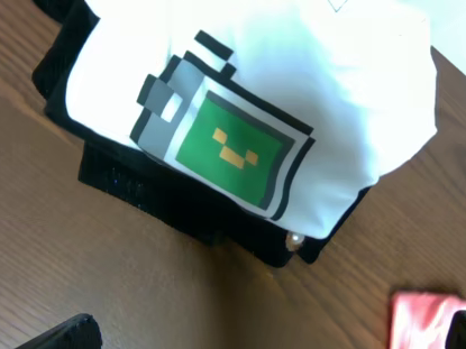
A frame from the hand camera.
<question>Determine the displacement, expressed in the gripper frame, that brings the fingertips to the white garment at column 335, row 65. In meters, please.</question>
<answer>Right: 0.049 m, up: 0.046 m, forward: 0.208 m.</answer>
<question>The black garment at column 118, row 168 closer than 0.4 m to the fingertips? Yes or no?</question>
<answer>Yes.</answer>
